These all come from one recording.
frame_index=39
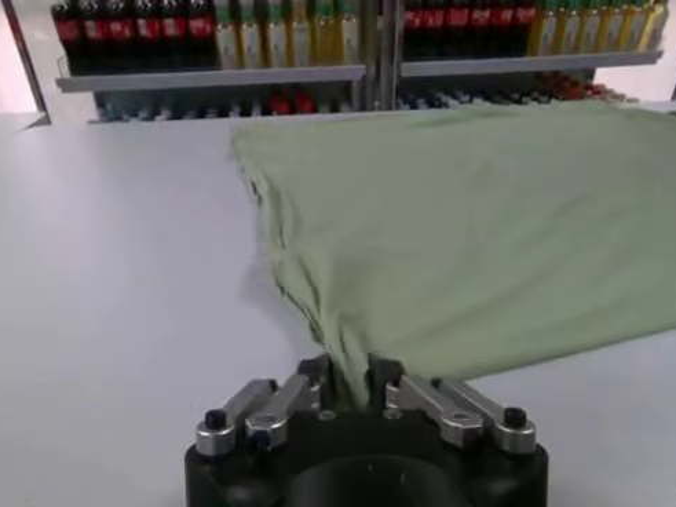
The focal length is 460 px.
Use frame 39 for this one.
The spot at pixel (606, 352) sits 247 mm from the camera.
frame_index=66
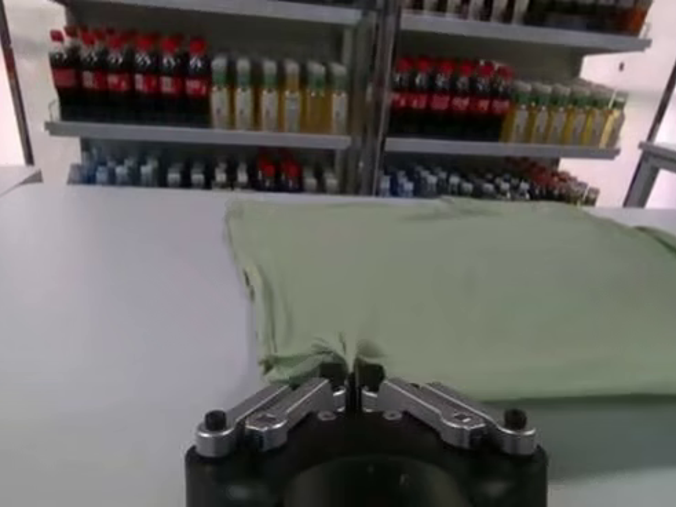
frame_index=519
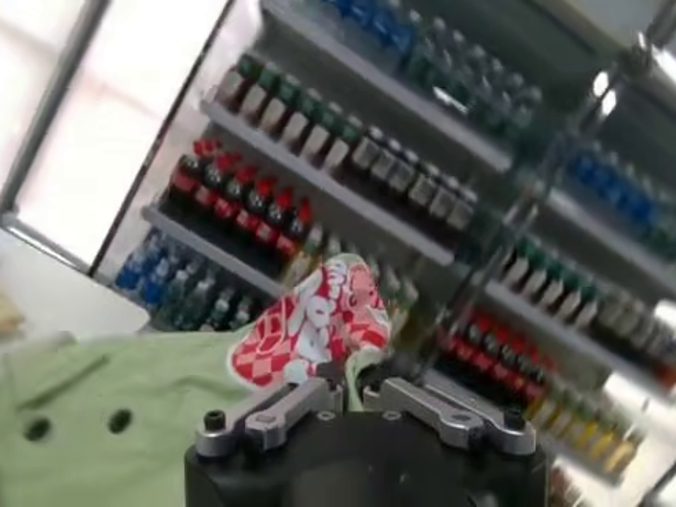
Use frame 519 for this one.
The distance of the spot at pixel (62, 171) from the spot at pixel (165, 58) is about 690 mm.
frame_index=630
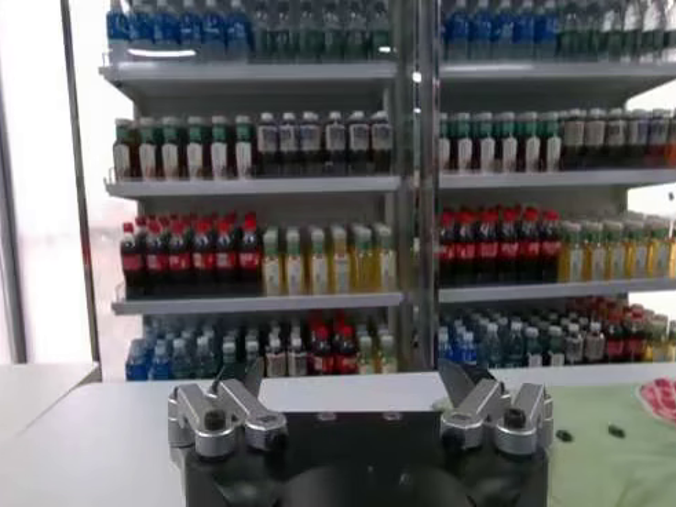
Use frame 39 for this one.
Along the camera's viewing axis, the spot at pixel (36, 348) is 241 mm out.
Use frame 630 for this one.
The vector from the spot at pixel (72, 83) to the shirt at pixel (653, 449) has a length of 1451 mm.
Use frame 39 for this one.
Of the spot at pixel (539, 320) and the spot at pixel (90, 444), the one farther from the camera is the spot at pixel (539, 320).
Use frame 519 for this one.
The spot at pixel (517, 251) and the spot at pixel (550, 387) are 489 mm apart.
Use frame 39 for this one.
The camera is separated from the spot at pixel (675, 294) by 283 mm.
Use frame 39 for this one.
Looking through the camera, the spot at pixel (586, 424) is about 209 mm away.
